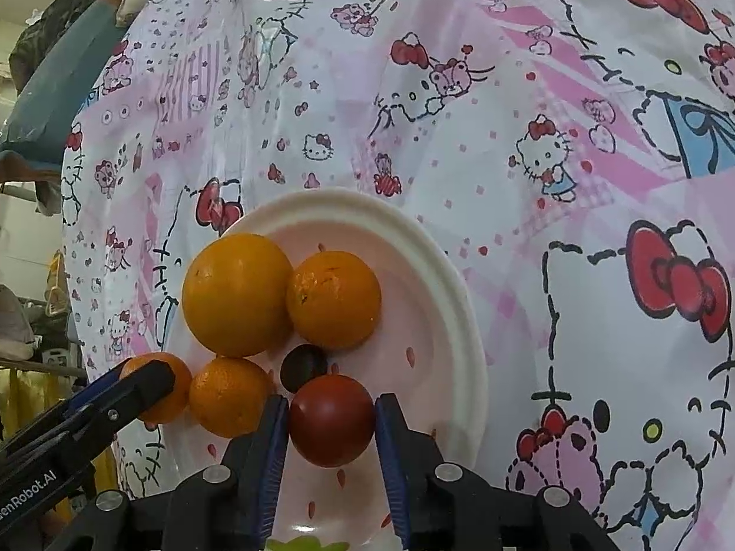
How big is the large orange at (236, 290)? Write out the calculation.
Actual size ≈ 6.0 cm
Edge pixels: (235, 357), (237, 234)
Size in the image = √((237 − 235)² + (357 − 234)²) = 123 px
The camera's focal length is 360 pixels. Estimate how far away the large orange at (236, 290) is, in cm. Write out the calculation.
Distance = focal length × actual size ÷ size in the image = 360 × 6.0 ÷ 123 = 17.6 cm
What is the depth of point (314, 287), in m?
0.15
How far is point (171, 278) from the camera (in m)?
0.26
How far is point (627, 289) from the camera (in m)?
0.09
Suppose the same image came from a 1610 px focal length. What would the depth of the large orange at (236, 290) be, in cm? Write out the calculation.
Distance = focal length × actual size ÷ size in the image = 1610 × 6.0 ÷ 123 = 78.5 cm
